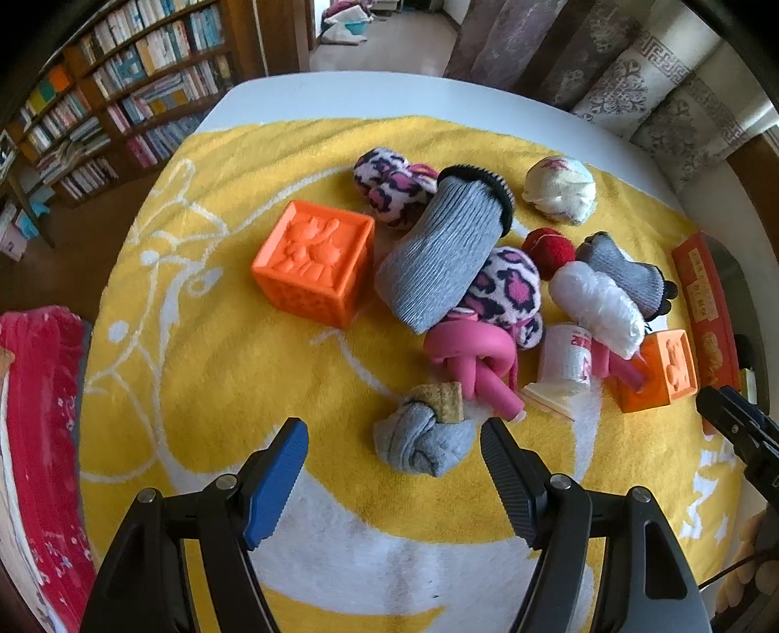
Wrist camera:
Which edge should a side-to-side scan start from, left or right, if the large orange block near (314,261) is meant to come ahead of the spotted plush?
Left

In standard image coordinates, where y grows downward, which of the knotted grey sock near (424,443) or the spotted plush has the smaller y value?
The spotted plush

If the gripper is at the image centre, which way, right or left, must it move in the image to get away from the spotted plush?
Left

Cropping in from just one edge, from which edge, bottom or top, would the large orange block near (314,261) survive longer than the knotted grey sock near (424,443)?
Bottom

